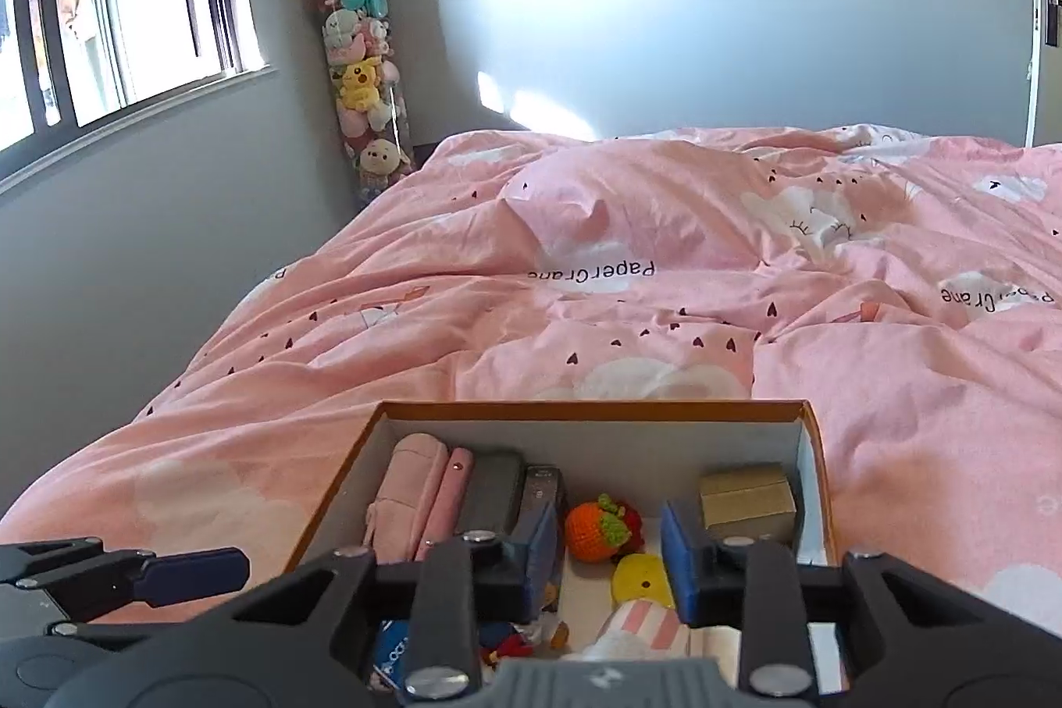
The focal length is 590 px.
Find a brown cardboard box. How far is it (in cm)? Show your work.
Pixel: (743, 502)
Edges: (702, 504), (795, 504)
Size in pixels = 795 - 702 = 93 px
Physical size ≈ 6.1 cm
Distance from the camera = focal length × physical size / size in pixels = 590 × 6.1 / 93 = 38.7 cm
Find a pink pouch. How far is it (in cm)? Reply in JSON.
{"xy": [396, 519], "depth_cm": 35.3}
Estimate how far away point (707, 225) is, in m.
0.722
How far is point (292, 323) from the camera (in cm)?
62.6
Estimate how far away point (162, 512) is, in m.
0.312
